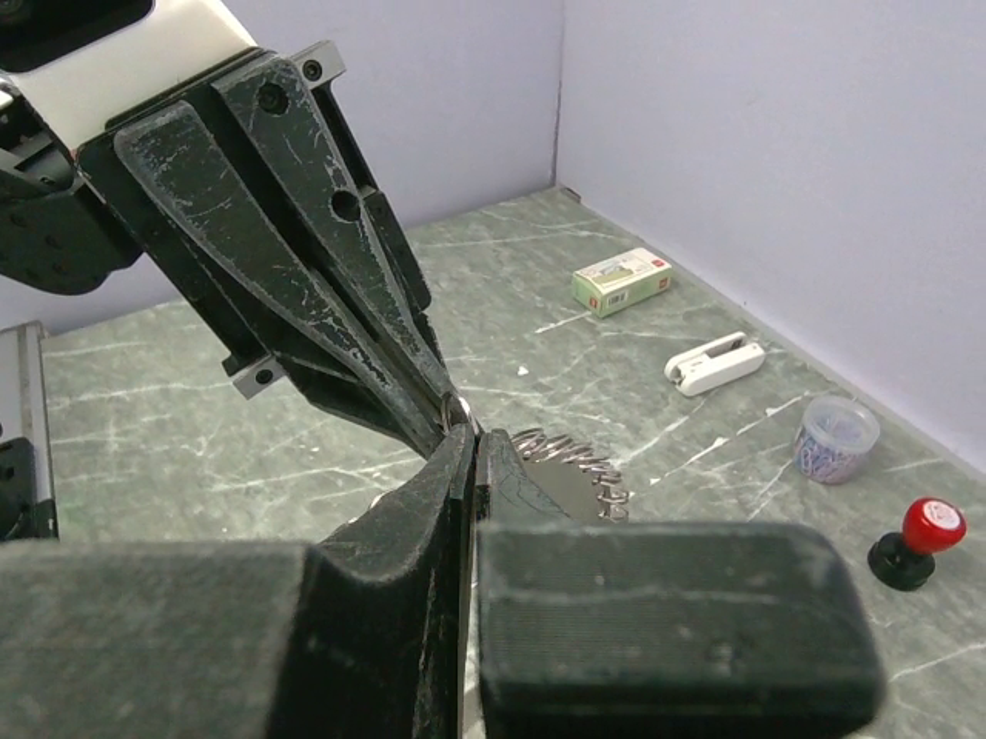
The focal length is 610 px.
**From end to end, how long is the white clip?
(a) 21.0 cm
(b) 10.1 cm
(c) 4.9 cm**
b

**I need the width of the white clip.
(a) 4.4 cm
(b) 2.3 cm**
a

**How far does the red-capped black knob at x=902, y=561 lie from the point of view of this shot?
(a) 45.5 cm
(b) 30.2 cm**
a

